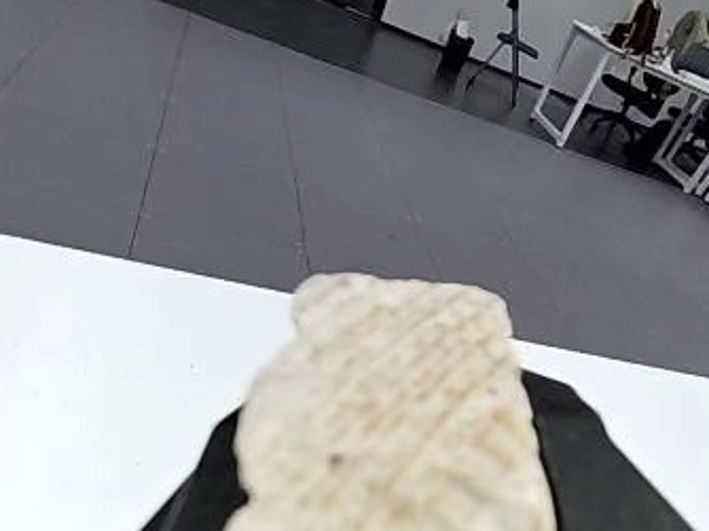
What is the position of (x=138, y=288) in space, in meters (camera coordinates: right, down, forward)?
(-0.135, 0.017, 0.438)

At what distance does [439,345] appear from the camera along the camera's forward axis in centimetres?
7.1

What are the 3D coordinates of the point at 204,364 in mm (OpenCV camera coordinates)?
(-87, 59, 390)

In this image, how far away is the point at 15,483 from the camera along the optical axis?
29.0 cm

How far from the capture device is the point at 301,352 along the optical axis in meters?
0.07

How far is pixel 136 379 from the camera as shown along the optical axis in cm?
36.5

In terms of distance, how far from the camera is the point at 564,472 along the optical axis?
0.06 metres

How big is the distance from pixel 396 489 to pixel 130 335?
14.31 inches

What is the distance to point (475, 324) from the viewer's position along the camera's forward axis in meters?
0.07

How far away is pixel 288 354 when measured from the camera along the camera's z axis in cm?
7.2

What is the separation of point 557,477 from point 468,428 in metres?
0.01

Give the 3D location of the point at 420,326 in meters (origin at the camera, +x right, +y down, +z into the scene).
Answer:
(0.008, 0.007, 0.074)

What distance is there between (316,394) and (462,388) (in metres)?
0.01

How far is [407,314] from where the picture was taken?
7.6 cm

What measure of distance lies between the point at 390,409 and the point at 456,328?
1.4cm

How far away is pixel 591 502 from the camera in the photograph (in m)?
0.06
